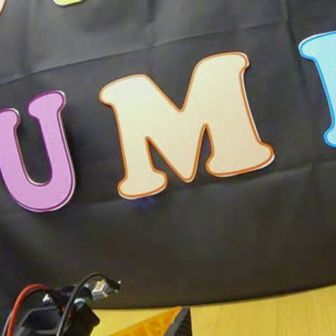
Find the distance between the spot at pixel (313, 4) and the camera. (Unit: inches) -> 29.1
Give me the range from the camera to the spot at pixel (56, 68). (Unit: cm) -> 88.9
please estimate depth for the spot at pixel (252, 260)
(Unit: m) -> 0.777
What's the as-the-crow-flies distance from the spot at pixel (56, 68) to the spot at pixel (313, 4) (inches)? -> 27.4
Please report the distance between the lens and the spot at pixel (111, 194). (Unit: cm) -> 84.1
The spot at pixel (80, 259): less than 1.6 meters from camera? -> yes
